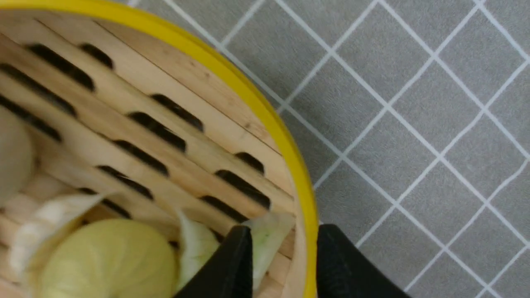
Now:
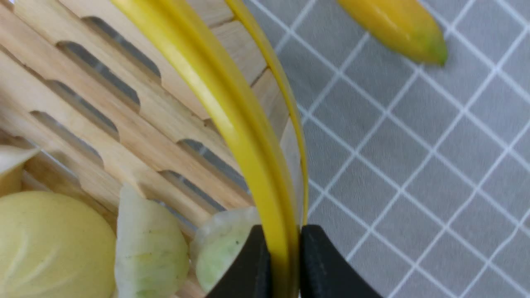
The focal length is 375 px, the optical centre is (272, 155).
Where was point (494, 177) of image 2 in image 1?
[499, 108]
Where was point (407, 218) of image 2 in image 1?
[384, 155]
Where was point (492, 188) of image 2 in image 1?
[495, 122]
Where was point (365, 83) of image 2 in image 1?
out of view
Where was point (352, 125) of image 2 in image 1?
[325, 18]
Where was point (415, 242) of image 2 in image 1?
[391, 186]
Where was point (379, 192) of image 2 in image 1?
[352, 117]
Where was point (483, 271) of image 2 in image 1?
[469, 226]
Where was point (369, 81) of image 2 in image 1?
out of view
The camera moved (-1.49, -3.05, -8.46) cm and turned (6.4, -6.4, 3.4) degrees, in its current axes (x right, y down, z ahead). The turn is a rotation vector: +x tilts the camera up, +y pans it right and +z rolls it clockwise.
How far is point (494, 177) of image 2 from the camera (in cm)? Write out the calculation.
In image 1: (499, 108)
Lens distortion: small
With the camera's turn undone = (499, 108) rotated by (-6.4, 6.4, -3.4) degrees = (556, 133)
Disparity in x = 556 - 494 = 62 px
Pixels from centre = 556 - 272 = 284 px
Depth = (focal length * move right - pixels from centre * move ahead) / disparity = (375 * (-1.49) - 284 * (-8.46)) / 62 = (-558.75 - (-2402.64)) / 62 = 1843.89 / 62 = 29.7 cm
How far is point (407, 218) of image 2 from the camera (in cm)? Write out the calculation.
In image 1: (384, 155)
Lens distortion: small
With the camera's turn undone = (384, 155) rotated by (-6.4, 6.4, -3.4) degrees = (433, 190)
Disparity in y = 190 - 218 = -28 px
Pixels from centre = 190 - 155 = 35 px
Depth = (focal length * move down - pixels from centre * move ahead) / disparity = (375 * (-3.05) - 35 * (-8.46)) / (-28) = (-1143.75 - (-296.1)) / (-28) = -847.65 / (-28) = 30.3 cm
